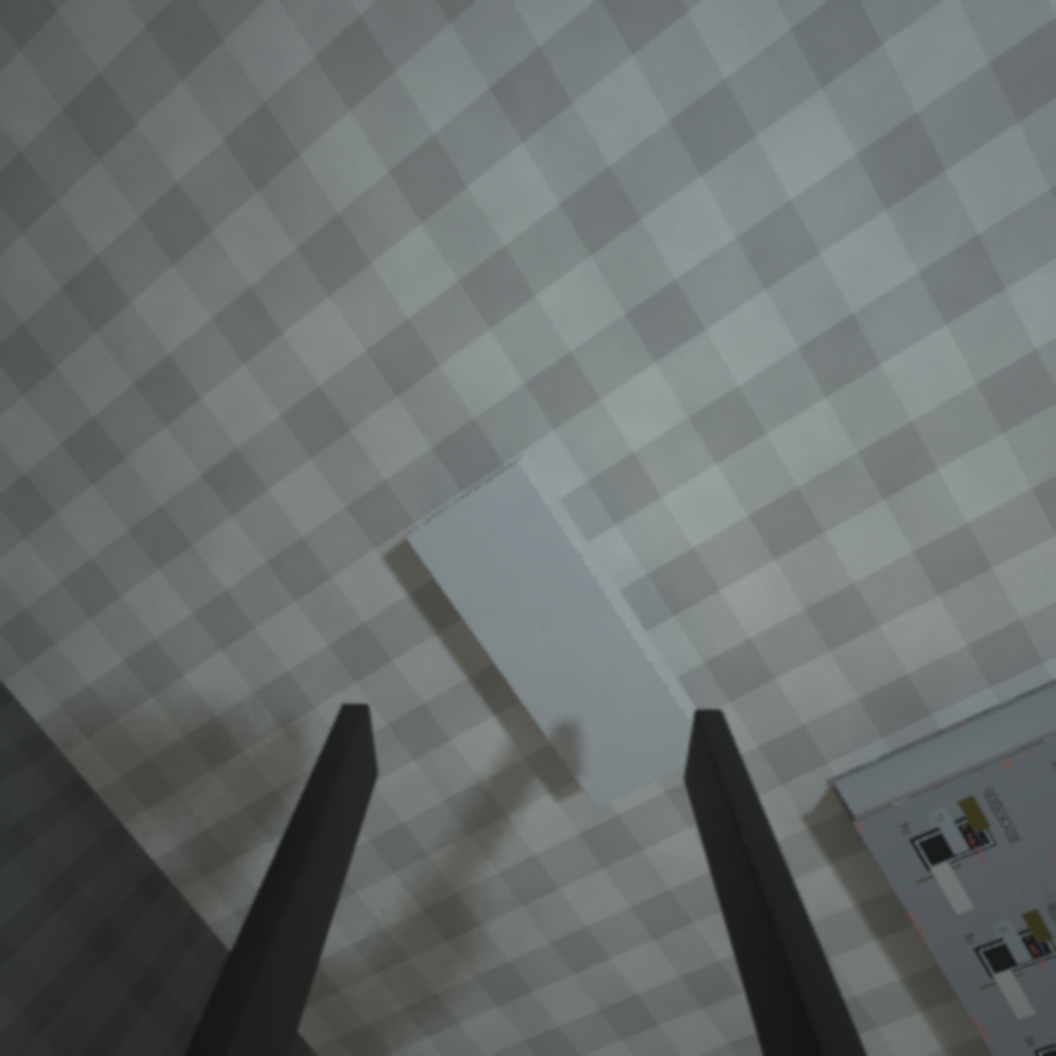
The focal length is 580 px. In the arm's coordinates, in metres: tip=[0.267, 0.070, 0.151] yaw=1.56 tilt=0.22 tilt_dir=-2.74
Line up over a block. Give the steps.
Block: pixel (559, 630)
Going straight down, the gripper lands at: (548, 637)
Gap right in the image ≈ 0.004 m
Gap up in the image ≈ 0.003 m
Image right, in the arm's axes = (cos(yaw), sin(yaw)) = (cos(1.56), sin(1.56)) = (0.011, 1.000)
Image up, in the arm's axes = (-sin(yaw), cos(yaw)) = (-1.000, 0.011)
Move = gap right × image right + gap up × image up = 0.004 × (0.011, 1.000) + 0.003 × (-1.000, 0.011) = (-0.003, 0.004) m
Goal = tip + move = (0.267, 0.070) + (-0.003, 0.004) = (0.264, 0.074) m
Distance to move = √((-0.003)² + 0.004²) = 0.005 m
Lined up already (within 0.02 m)? 0.005 < 0.02, so yes
